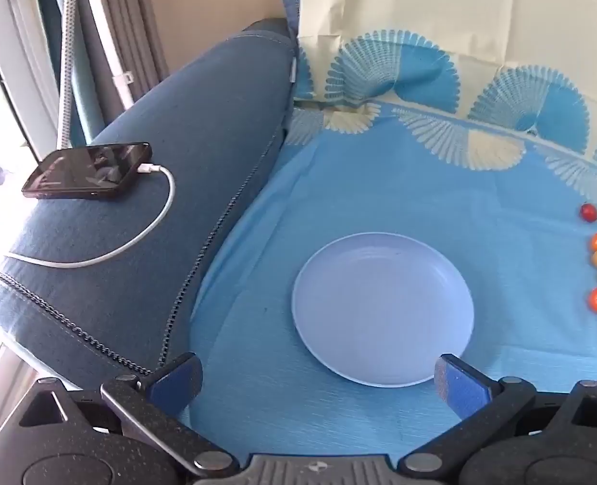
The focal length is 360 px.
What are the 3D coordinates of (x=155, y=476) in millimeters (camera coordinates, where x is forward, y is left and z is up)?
(51, 27, -41)

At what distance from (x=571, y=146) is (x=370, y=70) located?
1.449ft

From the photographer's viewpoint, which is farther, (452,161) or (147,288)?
(452,161)

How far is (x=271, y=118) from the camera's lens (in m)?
0.566

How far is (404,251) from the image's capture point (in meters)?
0.418

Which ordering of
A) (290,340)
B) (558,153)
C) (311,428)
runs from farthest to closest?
(558,153) → (290,340) → (311,428)

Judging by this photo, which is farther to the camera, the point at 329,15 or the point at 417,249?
the point at 329,15

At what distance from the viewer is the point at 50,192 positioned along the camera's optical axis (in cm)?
30.2

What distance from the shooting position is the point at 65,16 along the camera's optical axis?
0.483 metres

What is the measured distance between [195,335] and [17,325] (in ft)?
0.658

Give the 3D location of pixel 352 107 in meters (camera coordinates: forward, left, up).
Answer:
(0.651, -0.101, 0.261)

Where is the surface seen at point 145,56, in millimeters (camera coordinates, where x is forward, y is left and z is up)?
(838, 432, 526)

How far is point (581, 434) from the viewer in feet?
0.167

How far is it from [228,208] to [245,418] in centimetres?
26.3

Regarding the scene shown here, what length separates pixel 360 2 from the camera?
539 mm

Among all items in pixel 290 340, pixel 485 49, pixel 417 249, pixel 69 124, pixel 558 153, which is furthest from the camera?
pixel 69 124

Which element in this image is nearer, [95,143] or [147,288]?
[147,288]

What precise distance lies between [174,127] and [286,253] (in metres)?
0.210

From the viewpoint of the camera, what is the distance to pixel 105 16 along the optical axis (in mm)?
559

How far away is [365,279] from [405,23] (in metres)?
0.477

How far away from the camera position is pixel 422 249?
41.2 cm

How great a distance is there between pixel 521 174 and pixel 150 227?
0.579 m

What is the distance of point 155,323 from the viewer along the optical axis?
1.044 ft
